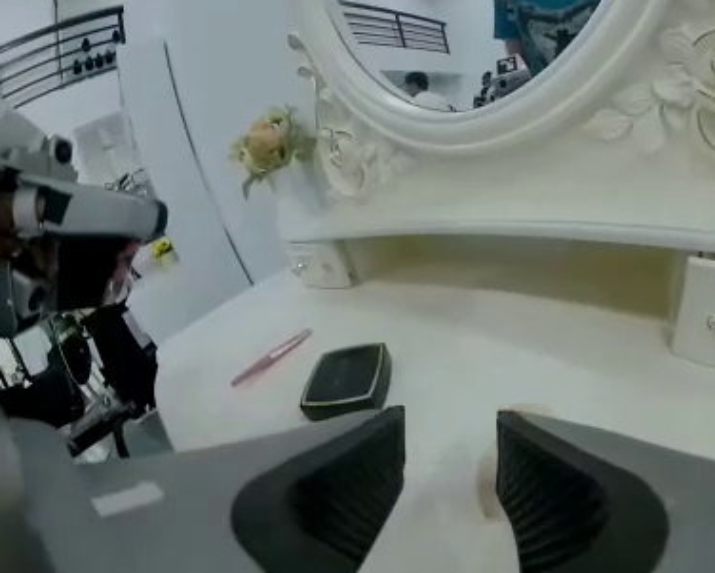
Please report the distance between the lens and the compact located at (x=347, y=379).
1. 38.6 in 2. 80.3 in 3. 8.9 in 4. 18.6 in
3
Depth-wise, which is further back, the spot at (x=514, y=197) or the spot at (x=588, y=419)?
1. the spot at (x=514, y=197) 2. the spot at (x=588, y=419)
1
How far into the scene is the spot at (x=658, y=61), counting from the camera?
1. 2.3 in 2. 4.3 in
2
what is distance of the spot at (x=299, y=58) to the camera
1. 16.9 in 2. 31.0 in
1
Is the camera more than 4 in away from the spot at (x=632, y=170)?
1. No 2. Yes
2
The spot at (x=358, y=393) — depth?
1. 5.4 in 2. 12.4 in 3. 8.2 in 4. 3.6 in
3
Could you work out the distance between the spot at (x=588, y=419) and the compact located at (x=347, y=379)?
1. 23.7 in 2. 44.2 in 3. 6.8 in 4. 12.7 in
3
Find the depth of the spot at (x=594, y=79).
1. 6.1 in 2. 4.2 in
1
